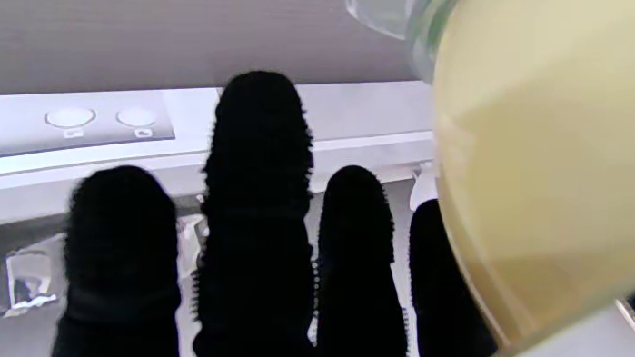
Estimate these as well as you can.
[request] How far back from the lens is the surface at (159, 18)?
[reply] roughly 30.2 cm
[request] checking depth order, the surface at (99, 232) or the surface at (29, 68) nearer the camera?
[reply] the surface at (99, 232)
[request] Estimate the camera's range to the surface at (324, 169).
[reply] roughly 40.1 cm
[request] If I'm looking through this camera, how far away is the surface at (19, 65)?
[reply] roughly 31.1 cm
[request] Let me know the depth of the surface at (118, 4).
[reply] roughly 28.1 cm
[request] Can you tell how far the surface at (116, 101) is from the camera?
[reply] roughly 36.5 cm
